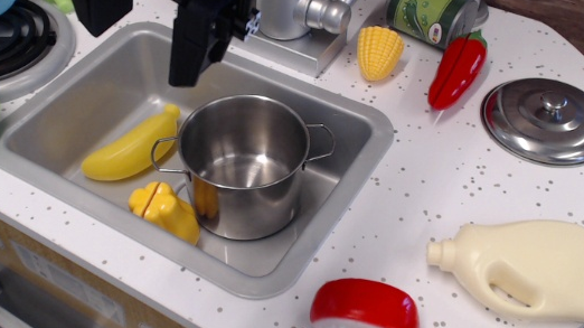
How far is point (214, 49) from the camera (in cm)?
30.2
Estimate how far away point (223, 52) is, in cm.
30.0
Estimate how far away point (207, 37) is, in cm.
26.7
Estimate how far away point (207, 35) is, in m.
0.266
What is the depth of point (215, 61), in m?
0.306
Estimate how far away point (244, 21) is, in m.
0.261
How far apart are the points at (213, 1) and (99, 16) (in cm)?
7.4
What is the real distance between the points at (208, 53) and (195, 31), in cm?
3.5
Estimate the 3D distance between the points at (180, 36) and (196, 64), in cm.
1.4
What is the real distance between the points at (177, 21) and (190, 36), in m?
0.008
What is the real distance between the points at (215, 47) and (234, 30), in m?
0.036
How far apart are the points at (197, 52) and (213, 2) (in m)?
0.023
